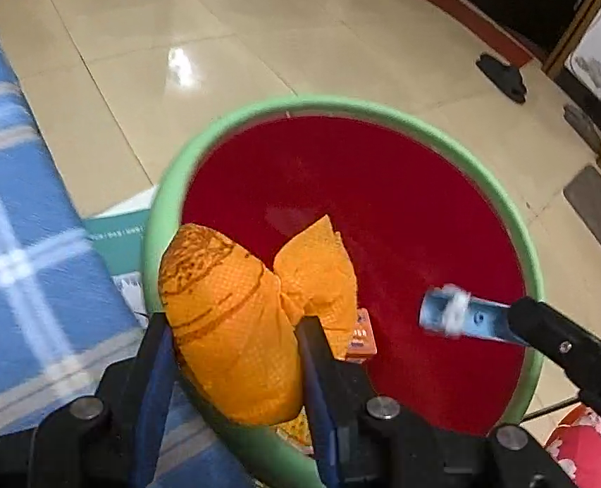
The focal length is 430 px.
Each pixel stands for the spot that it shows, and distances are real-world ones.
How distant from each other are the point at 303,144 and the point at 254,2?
141.6cm

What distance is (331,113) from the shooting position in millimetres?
275

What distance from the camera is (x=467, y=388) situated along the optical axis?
0.884 ft

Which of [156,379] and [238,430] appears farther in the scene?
[238,430]

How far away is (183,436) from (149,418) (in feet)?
0.189

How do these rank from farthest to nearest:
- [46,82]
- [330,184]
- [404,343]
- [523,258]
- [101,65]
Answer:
[101,65]
[46,82]
[404,343]
[330,184]
[523,258]

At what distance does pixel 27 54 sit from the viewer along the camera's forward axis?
0.946 metres

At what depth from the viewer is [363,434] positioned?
3.04 inches

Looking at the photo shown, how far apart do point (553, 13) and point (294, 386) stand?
2938 mm

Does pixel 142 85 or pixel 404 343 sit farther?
pixel 142 85

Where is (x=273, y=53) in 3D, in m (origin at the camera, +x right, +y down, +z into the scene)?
(-0.072, -0.590, 1.258)

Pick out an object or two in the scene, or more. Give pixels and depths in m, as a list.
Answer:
- stuffed orange bag [233,313]: 0.104 m
- red basin [522,243]: 0.268 m

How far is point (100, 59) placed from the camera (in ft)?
3.332

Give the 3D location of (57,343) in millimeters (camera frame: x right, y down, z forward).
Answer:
(-82, 35, 129)

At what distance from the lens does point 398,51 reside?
1533 millimetres

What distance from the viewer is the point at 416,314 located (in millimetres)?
361

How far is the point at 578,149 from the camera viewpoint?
1.662 m

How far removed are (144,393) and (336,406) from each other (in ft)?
0.127
